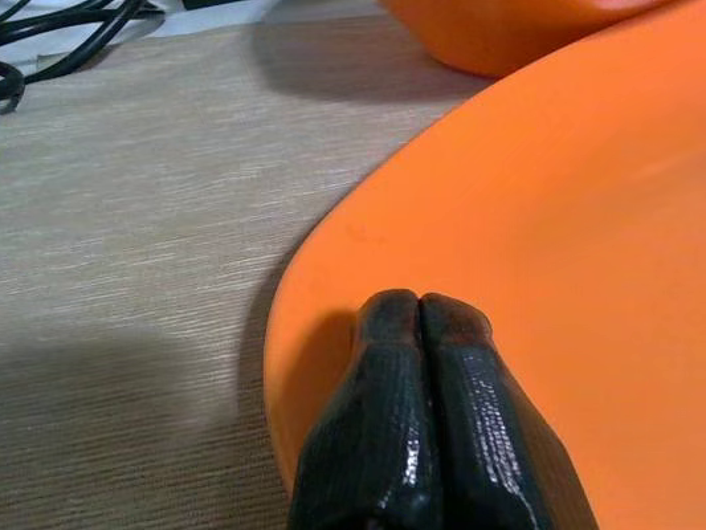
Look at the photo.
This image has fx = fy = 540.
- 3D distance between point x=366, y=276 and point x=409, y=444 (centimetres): 7.5
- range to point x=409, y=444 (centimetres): 6.0
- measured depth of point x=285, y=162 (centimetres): 19.1
